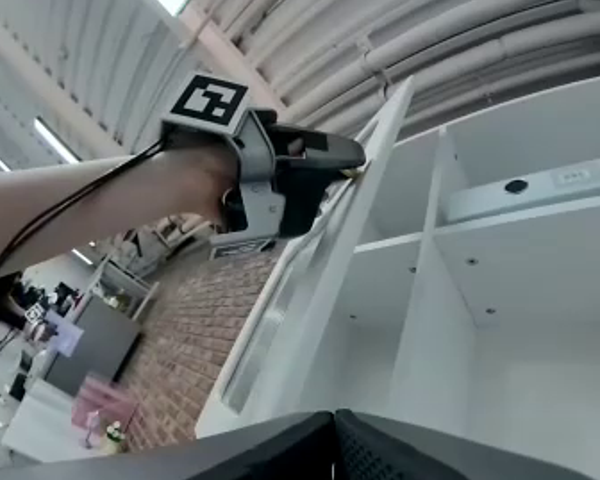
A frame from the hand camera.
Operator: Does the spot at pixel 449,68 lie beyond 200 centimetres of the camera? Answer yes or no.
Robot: no
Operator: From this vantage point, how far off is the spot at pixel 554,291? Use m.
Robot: around 0.277 metres
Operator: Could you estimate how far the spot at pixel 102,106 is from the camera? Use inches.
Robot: around 101.8 inches
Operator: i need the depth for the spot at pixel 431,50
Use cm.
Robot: around 120.6 centimetres
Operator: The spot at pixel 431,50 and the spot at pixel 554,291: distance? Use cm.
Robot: around 147.0 centimetres
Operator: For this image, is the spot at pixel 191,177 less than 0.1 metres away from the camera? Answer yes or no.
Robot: no
